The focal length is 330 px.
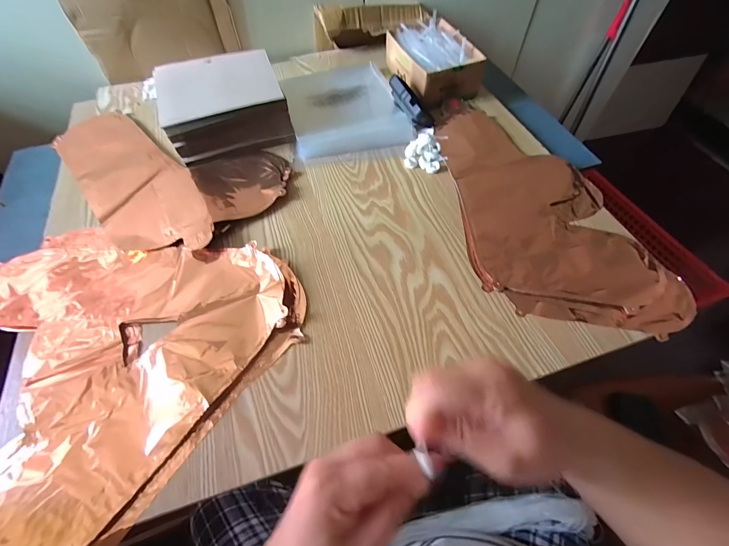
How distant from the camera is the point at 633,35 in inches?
38.26

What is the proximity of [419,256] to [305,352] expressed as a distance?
0.649ft

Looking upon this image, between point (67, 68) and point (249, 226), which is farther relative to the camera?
point (67, 68)

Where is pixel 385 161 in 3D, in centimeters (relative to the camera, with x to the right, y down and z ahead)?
(3.7, -19.2, 56.4)

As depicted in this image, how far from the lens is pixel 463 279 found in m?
0.43

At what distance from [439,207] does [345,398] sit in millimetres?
311

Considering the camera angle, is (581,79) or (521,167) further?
(581,79)

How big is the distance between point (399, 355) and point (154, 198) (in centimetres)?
45.0

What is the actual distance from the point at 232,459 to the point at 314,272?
0.23 meters

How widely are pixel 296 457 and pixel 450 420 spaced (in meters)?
0.20

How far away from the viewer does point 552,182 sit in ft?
1.69

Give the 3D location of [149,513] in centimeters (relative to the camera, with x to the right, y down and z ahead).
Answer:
(-19.8, 22.2, 30.4)

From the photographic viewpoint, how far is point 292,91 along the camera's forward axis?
66.0 centimetres

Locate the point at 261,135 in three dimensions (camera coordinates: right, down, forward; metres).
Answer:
(-0.183, -0.244, 0.587)

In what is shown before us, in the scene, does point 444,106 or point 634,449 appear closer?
point 634,449

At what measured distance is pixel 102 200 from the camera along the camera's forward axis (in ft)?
1.72

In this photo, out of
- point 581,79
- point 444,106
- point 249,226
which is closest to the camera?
point 249,226

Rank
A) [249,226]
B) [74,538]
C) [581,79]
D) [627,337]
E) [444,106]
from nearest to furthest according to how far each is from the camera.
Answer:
[74,538] < [627,337] < [249,226] < [444,106] < [581,79]

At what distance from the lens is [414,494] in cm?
21.8

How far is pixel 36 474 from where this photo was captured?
31.8 cm

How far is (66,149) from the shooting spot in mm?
593

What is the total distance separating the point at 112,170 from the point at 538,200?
27.60 inches

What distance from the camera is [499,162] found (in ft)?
1.76
